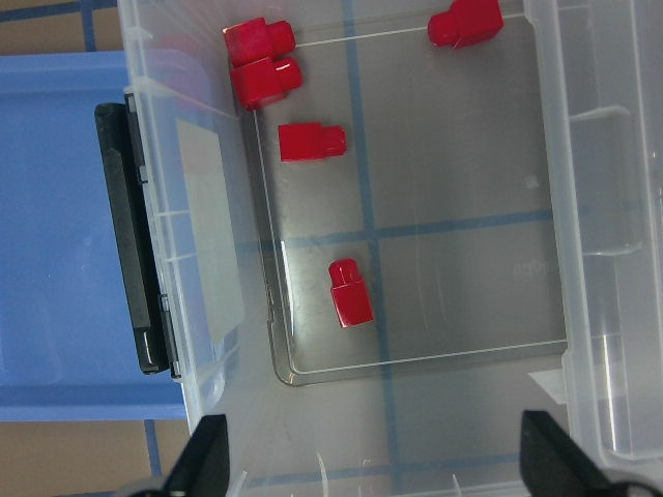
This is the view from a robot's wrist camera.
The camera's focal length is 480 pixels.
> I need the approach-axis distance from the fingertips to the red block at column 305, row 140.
about 26.4 cm
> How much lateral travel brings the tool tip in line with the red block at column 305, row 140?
left: 3.9 cm
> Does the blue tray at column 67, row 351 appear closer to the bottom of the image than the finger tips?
no
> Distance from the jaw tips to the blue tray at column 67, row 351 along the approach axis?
about 30.0 cm
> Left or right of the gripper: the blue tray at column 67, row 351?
left
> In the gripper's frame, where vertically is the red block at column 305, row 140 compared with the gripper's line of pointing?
up: 12.2 cm
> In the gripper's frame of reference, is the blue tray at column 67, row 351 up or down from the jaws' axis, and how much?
down: 7.6 cm
